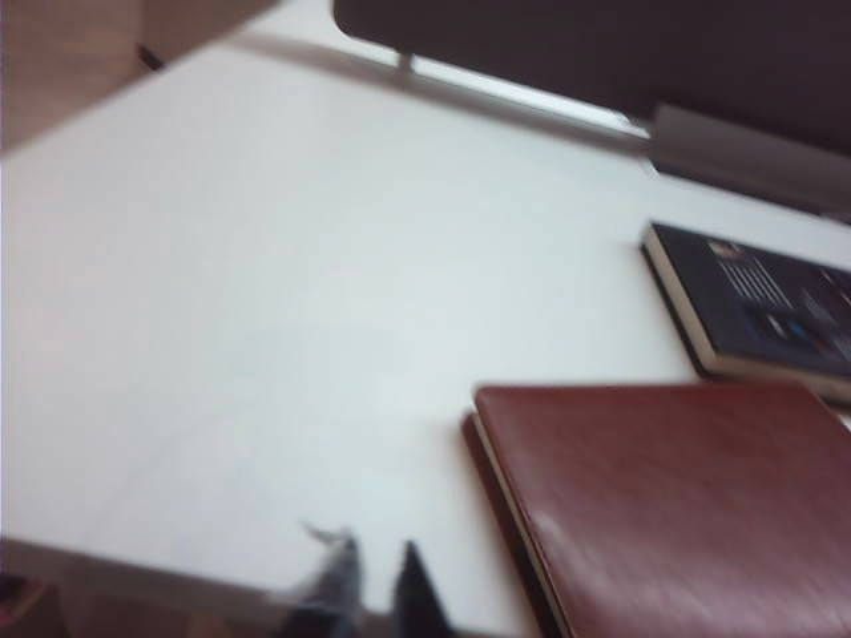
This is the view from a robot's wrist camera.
The estimated depth of the red book seen at (x=678, y=505) from the camera is 26 cm.
The depth of the black book seen at (x=765, y=306) is 43 cm.
For the fingers to line up with the red book seen at (x=678, y=505), the hand should shift 11 cm right.
